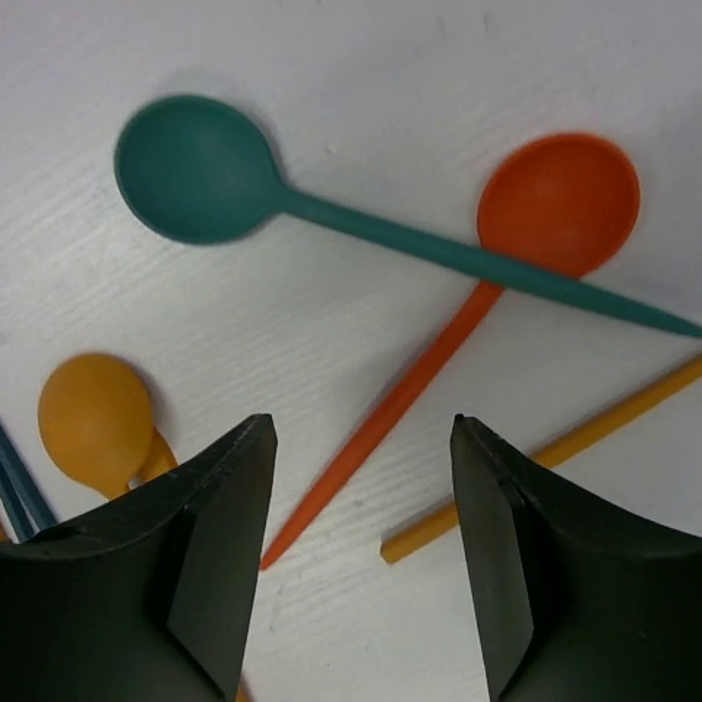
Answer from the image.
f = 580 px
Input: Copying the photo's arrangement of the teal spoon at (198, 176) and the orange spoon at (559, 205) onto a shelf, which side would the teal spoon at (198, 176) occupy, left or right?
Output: left
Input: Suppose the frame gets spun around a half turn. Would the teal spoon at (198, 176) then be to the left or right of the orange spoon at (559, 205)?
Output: right
